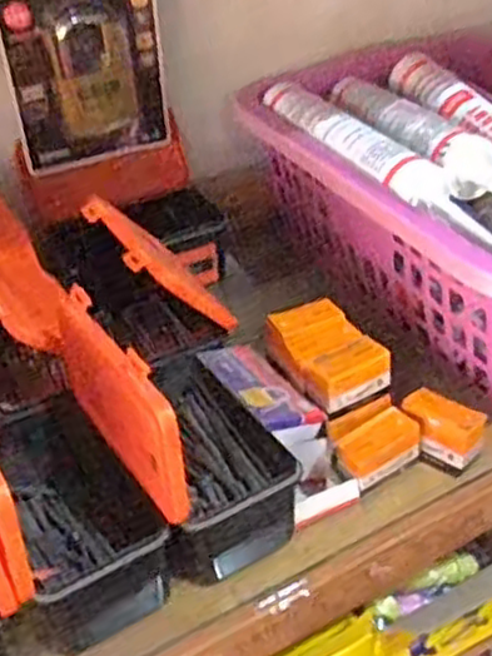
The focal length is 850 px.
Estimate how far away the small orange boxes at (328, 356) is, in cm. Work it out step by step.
Edge pixels: (279, 311), (373, 395)
Actual size ≈ 8.6 cm
Size in the image = sqrt((373 - 279)^2 + (395 - 311)^2) = 126 px
Distance = focal length * actual size / size in the image = 850 * 8.6 / 126 = 58.0 cm
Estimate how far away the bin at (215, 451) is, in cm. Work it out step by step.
Edge pixels: (74, 287), (232, 574)
Actual size ≈ 19.6 cm
Size in the image = sqrt((232 - 74)^2 + (574 - 287)^2) = 328 px
Distance = focal length * actual size / size in the image = 850 * 19.6 / 328 = 50.8 cm
